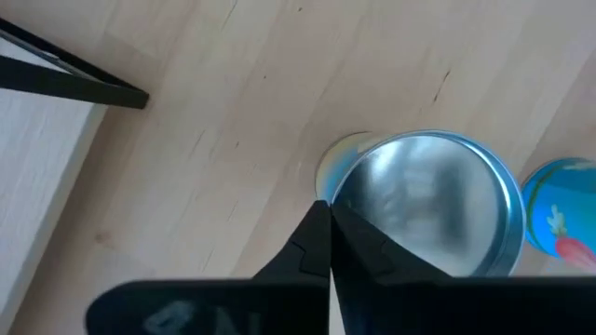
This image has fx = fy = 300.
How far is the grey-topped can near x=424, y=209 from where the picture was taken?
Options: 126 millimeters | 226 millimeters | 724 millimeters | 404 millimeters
126 millimeters
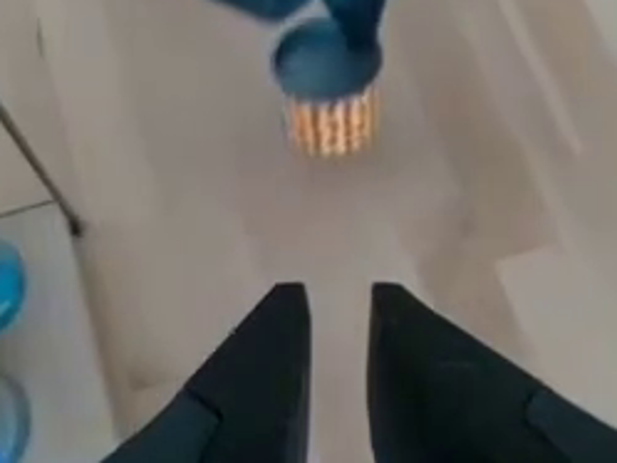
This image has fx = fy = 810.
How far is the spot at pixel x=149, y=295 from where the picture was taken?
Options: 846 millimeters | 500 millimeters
500 millimeters
